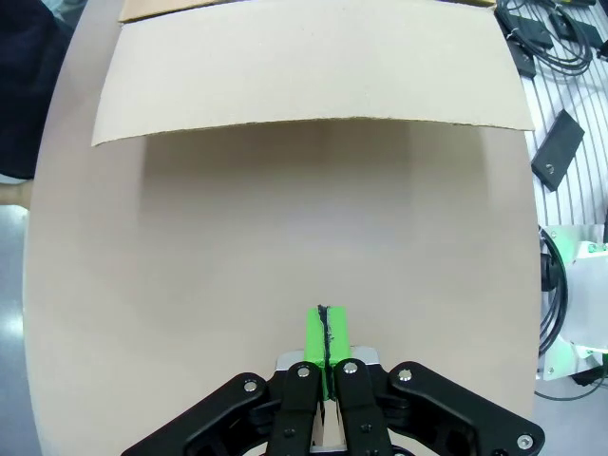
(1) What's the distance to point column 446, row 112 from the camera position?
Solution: 20.3 centimeters
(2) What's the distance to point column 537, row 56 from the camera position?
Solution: 45.5 centimeters
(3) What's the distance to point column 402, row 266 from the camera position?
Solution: 30.5 centimeters
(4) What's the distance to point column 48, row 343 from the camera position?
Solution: 31.7 centimeters
